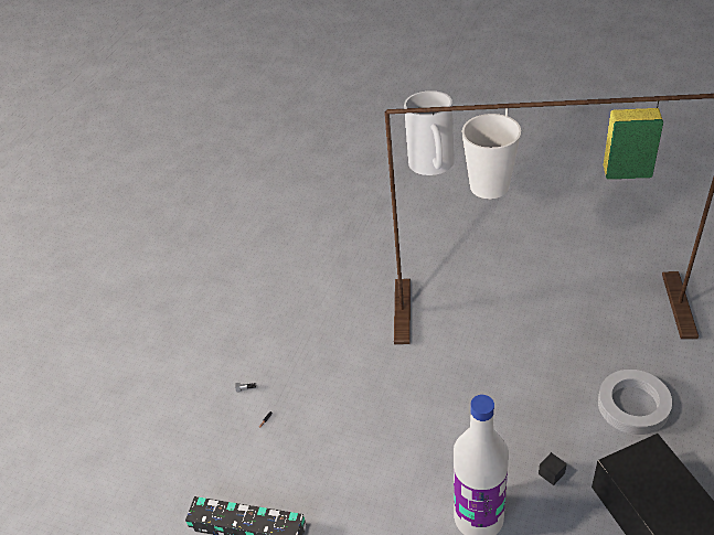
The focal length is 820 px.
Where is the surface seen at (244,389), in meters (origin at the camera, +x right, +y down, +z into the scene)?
(-0.204, 0.221, 1.484)

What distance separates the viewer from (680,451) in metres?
1.319

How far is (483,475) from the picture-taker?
1.113 meters

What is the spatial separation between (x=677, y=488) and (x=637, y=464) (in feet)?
0.203

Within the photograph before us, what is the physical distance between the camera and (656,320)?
1.510 metres

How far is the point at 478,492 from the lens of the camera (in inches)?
45.08

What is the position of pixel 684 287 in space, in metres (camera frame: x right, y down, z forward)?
(0.591, 0.036, 1.487)

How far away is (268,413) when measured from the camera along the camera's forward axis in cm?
143.6

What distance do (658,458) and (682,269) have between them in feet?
1.625

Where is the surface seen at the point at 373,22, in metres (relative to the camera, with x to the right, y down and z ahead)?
(0.047, -0.702, 2.359)

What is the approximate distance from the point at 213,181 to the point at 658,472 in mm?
1164

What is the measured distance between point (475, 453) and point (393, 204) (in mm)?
460

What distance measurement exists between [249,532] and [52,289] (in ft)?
2.458

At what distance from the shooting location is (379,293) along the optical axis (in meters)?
1.619

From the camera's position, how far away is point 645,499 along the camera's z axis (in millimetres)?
1181

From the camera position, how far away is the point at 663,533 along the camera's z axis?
1143 millimetres

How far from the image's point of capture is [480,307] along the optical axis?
1.571 meters
